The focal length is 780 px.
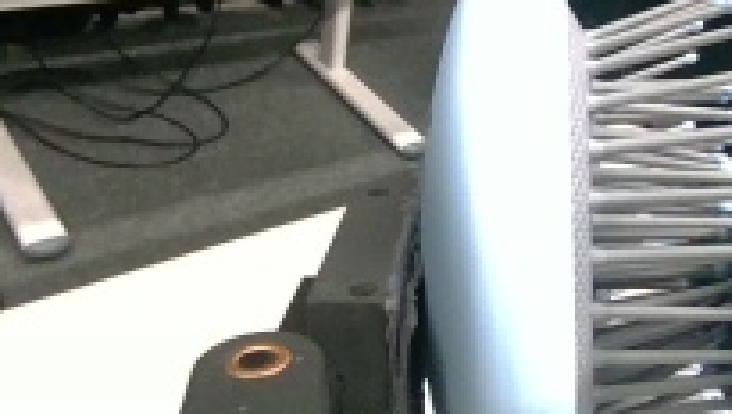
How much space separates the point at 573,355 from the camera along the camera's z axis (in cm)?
7.4

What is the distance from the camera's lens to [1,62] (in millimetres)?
1780

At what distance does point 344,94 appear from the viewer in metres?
1.814

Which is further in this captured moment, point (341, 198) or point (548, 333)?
point (341, 198)

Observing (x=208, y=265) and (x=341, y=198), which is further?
(x=341, y=198)

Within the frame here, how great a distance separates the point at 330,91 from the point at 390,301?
1806 mm

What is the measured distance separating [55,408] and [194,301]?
81 mm

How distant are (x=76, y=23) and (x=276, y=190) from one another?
0.735 meters

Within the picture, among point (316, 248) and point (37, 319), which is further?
point (316, 248)

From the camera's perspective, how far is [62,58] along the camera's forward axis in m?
1.829

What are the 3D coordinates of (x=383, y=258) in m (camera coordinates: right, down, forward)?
(0.002, 0.006, 0.086)

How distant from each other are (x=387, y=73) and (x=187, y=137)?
54.1 cm

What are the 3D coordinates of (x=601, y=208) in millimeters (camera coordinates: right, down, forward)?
(28, 0, 90)

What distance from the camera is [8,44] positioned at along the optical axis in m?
1.844

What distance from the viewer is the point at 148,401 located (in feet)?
1.132

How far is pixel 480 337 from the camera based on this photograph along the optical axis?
75mm

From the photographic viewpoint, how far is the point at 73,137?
1.613 meters

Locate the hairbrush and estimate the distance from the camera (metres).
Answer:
(526, 330), 0.074 metres
